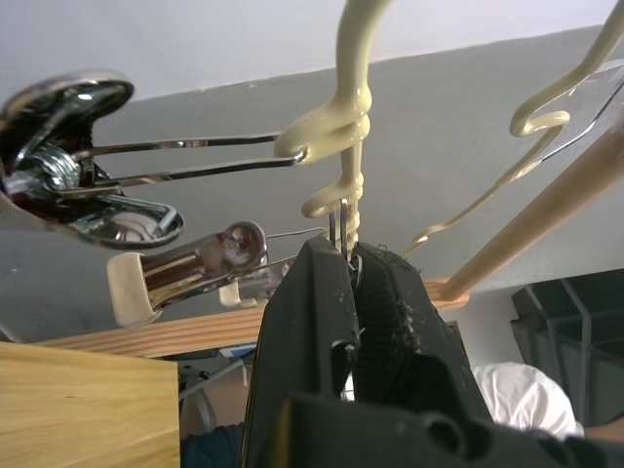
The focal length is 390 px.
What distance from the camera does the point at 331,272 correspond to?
7.4 cm

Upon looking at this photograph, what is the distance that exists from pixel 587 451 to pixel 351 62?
0.072 meters

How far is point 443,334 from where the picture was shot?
67 mm

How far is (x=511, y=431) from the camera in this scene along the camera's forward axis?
2.10 inches

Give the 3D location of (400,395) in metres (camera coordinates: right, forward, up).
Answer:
(0.015, 0.065, -0.028)

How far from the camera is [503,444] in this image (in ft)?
0.164

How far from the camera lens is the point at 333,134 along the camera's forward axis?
8.0 centimetres

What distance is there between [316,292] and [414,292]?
0.067 feet

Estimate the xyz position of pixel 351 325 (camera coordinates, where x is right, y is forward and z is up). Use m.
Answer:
(0.007, 0.064, -0.015)

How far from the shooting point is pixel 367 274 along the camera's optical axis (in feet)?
0.275

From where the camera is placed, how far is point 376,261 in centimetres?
8.3

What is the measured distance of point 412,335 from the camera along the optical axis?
65 mm

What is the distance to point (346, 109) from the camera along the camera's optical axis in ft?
0.246

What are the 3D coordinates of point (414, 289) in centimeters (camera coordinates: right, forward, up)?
(2.0, 7.6, -1.1)

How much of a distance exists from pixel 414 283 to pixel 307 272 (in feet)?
0.073

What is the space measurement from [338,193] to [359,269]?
2.0 cm

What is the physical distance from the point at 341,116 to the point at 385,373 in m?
0.050
